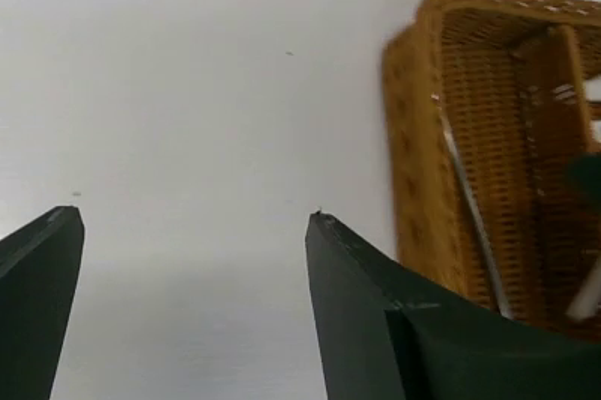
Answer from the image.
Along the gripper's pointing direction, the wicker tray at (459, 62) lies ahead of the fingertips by 0.242 m.
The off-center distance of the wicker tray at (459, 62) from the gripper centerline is 0.181 m right.
